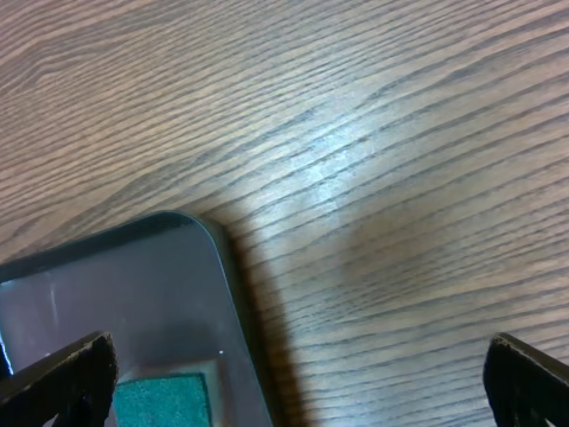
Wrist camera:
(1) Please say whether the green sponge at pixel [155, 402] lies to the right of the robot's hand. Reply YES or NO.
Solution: NO
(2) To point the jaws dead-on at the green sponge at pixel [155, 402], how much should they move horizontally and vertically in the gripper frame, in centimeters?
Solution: You'd move 7.9 centimeters to the left and 11.0 centimeters down.
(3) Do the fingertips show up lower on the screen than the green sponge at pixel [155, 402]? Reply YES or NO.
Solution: NO.
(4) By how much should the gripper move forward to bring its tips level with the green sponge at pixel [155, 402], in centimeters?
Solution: 7.4 centimeters ahead.
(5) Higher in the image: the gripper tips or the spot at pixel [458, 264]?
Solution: In the image, the spot at pixel [458, 264] appears higher than the gripper tips.
